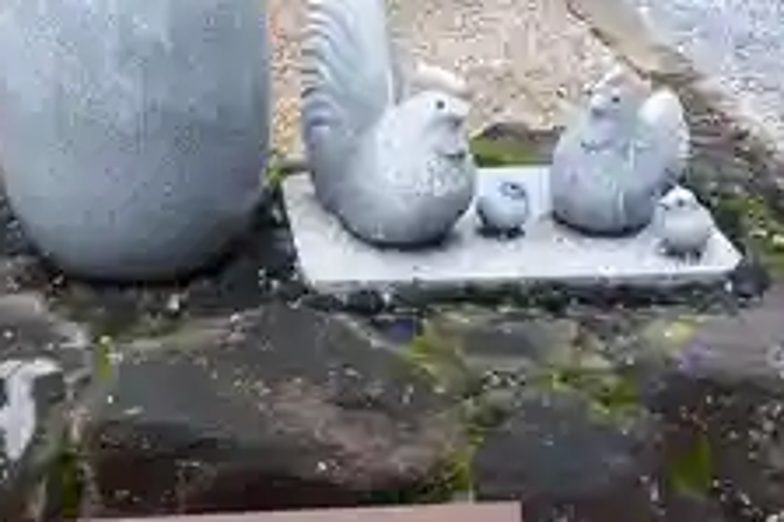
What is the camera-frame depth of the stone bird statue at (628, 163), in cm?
261.1
